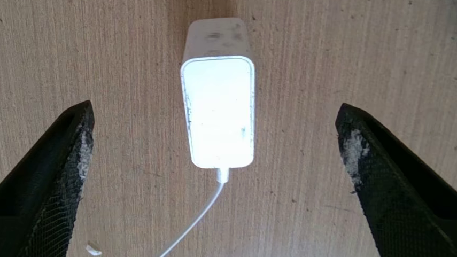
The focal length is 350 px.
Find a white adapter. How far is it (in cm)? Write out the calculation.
Position in the image: (218, 69)
Opposite edges: (183, 92), (254, 92)
Apparent size = 254 − 183 = 71 px
True size ≈ 2.6 cm
Depth = focal length × true size / apparent size = 350 × 2.6 / 71 = 12.8 cm
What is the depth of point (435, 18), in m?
0.172
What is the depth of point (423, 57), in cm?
17.8
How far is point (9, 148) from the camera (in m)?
0.212
